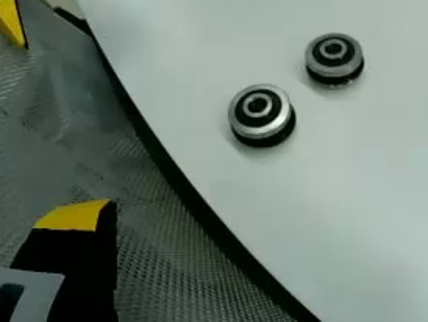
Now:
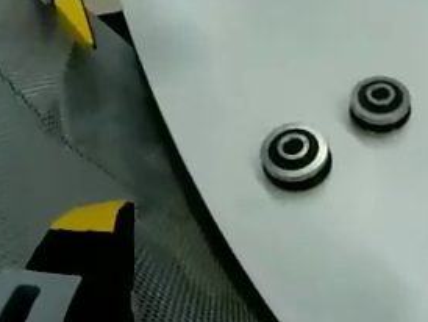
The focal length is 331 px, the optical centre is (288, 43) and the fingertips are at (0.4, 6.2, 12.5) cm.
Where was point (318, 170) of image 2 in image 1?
[283, 125]
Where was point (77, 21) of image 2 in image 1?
[10, 22]
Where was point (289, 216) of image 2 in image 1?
[260, 171]
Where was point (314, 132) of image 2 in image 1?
[276, 90]
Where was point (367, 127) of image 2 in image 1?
[324, 80]
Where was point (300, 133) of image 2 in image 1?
[263, 93]
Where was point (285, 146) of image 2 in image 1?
[249, 105]
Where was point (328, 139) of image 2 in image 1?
[289, 96]
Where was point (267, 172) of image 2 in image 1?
[236, 132]
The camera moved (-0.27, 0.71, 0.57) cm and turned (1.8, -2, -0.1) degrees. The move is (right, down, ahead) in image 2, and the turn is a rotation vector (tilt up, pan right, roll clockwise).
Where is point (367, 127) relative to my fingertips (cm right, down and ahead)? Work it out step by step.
Match in image 1: (324, 80)
Lens distortion: too large to triangulate
Depth ≈ 20.9 cm
Right of the camera ≈ 5.2 cm
Down from the camera ≈ 5.5 cm
Offset = (right, down, depth) − fingertips = (5.2, 5.5, 20.9) − (0.4, 6.2, 12.5) = (4.8, -0.7, 8.4) cm
Is that point where the fingertips would close? no
